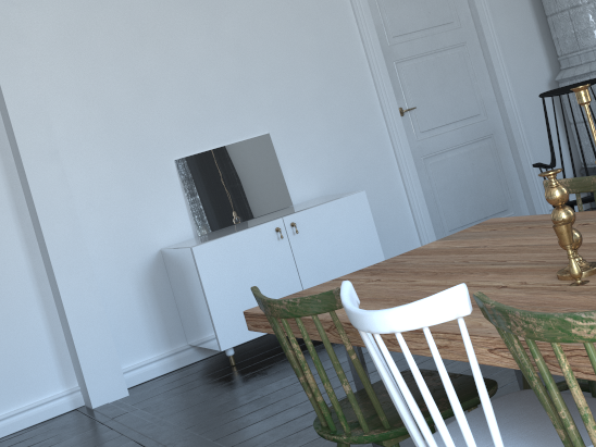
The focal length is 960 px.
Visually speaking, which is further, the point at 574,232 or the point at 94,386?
the point at 94,386

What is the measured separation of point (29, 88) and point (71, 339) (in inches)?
57.7

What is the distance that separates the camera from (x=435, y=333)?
2.09m

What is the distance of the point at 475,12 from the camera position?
7155 millimetres

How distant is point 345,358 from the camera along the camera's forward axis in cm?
508

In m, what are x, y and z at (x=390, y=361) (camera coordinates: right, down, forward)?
(0.19, 0.28, 2.03)

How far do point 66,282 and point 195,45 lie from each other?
5.73 feet

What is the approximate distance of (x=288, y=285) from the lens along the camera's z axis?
18.8ft

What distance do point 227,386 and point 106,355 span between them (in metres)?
0.83

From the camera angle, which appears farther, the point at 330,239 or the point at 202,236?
the point at 202,236

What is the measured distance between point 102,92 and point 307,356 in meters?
2.03

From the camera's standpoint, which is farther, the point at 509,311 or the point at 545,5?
the point at 545,5

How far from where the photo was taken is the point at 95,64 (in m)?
5.80

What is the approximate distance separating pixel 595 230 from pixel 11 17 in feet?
12.6

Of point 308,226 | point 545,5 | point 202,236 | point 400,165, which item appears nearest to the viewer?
point 308,226

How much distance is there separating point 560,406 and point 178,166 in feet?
14.9

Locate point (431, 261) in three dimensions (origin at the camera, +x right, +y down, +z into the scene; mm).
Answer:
(404, 113, 2964)

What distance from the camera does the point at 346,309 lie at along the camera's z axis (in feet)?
6.88

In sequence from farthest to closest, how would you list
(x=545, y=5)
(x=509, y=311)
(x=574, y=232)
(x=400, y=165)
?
(x=545, y=5) > (x=400, y=165) > (x=574, y=232) > (x=509, y=311)

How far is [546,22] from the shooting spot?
7461 millimetres

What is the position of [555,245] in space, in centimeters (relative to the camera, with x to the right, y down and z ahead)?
(70, 6, 267)

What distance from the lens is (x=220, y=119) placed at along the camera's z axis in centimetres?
617

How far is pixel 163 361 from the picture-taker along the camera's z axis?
19.4 ft
